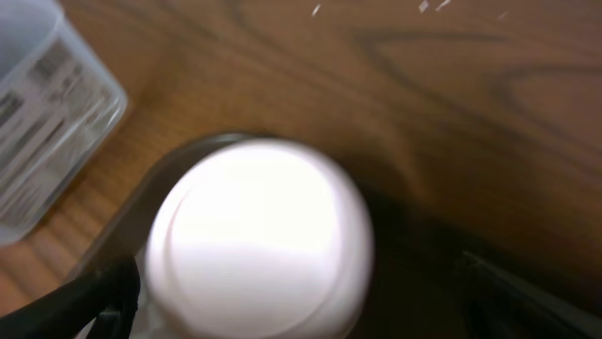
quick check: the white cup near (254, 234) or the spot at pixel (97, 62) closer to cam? The white cup near (254, 234) is in front.
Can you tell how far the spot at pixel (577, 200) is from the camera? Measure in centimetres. That's 16.1 cm.
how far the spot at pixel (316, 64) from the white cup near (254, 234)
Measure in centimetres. Just about 16.5 cm.
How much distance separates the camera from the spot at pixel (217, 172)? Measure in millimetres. It's 88 mm away.
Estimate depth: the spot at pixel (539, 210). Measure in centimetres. About 16.0 cm from the camera.
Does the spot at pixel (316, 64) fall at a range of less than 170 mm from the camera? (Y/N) N
